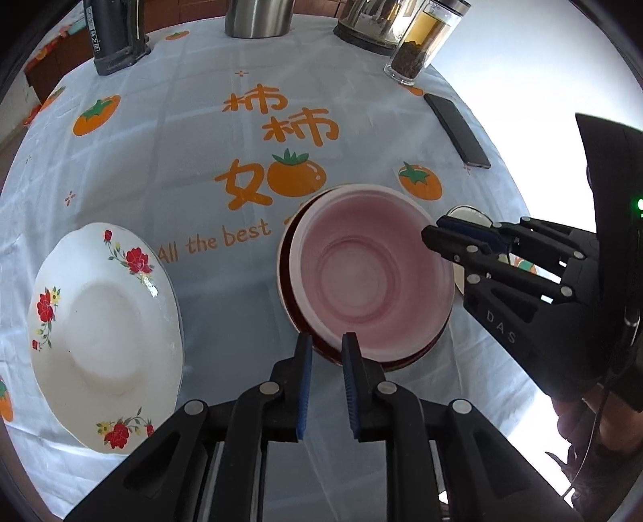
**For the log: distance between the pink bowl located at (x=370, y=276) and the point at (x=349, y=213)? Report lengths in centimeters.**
5.3 centimeters.

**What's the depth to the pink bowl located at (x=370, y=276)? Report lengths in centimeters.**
19.0 centimeters.

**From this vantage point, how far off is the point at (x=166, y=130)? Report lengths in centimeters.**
20.1 centimeters.

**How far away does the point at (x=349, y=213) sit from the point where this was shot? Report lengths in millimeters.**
168 millimeters.

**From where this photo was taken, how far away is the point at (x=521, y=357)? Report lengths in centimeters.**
7.4 centimeters.

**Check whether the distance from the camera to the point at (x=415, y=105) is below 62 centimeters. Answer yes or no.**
Yes.

